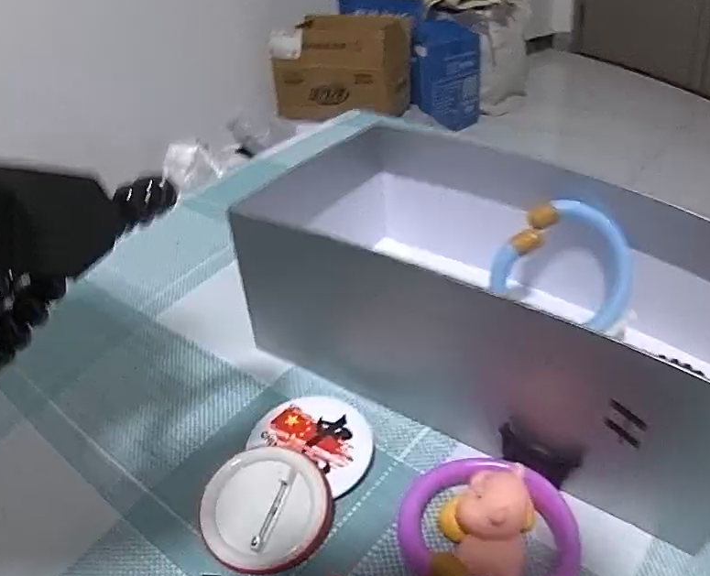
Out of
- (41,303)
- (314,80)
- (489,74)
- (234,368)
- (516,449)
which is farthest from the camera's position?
(489,74)

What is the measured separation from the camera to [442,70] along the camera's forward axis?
1323mm

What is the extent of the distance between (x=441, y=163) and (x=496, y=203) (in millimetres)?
29

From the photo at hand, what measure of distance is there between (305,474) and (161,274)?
0.15 metres

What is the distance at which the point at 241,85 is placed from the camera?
4.049 feet

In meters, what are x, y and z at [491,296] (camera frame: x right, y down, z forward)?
(0.035, 0.001, 0.142)

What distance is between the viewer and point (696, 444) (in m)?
0.12

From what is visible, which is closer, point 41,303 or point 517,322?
point 41,303

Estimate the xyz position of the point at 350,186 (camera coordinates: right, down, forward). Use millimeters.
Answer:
(-2, -45, 246)

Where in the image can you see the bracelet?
[618, 254]

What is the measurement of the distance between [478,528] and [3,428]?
0.621ft

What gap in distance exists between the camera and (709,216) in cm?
117.7

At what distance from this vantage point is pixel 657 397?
0.12 metres

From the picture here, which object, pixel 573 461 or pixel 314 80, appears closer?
pixel 573 461

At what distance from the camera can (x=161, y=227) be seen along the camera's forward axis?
0.31m

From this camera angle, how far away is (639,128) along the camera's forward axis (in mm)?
1597

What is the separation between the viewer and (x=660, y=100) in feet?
6.14

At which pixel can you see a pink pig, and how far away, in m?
[492,529], 0.135 m

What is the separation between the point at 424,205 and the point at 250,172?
141 millimetres
